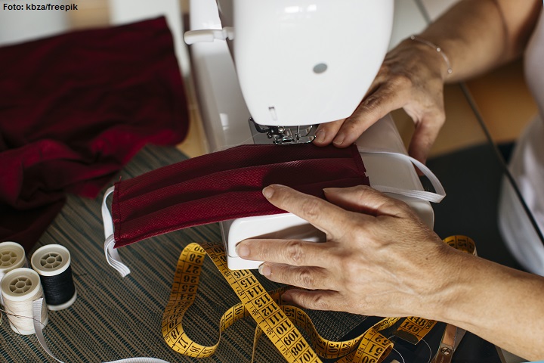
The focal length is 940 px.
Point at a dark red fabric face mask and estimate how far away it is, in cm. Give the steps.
Location: (225, 187)
Opposite edges: (103, 214), (359, 155)
Apparent size = sqrt((359 - 103)**2 + (214 - 155)**2) = 263 px
True size ~ 19.9 cm
Depth = focal length * true size / apparent size = 940 * 19.9 / 263 = 71.1 cm
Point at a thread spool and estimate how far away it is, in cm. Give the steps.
Location: (55, 275)
Opposite edges: (47, 244), (63, 308)
Apparent size = sqrt((63 - 47)**2 + (308 - 244)**2) = 66 px
True size ~ 5.0 cm
Depth = focal length * true size / apparent size = 940 * 5.0 / 66 = 71.2 cm
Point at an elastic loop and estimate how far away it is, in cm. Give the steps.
Location: (111, 239)
Opposite edges: (106, 190), (122, 276)
Apparent size = sqrt((122 - 106)**2 + (276 - 190)**2) = 87 px
True size ~ 6.8 cm
Depth = focal length * true size / apparent size = 940 * 6.8 / 87 = 73.5 cm
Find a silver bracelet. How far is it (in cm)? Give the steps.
Location: (435, 48)
Opposite edges: (410, 35), (452, 69)
Apparent size = sqrt((452 - 410)**2 + (69 - 35)**2) = 54 px
True size ~ 4.9 cm
Depth = focal length * true size / apparent size = 940 * 4.9 / 54 = 85.3 cm
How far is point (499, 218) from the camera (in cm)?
84.7
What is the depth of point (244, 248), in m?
0.698
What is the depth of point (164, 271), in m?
0.763
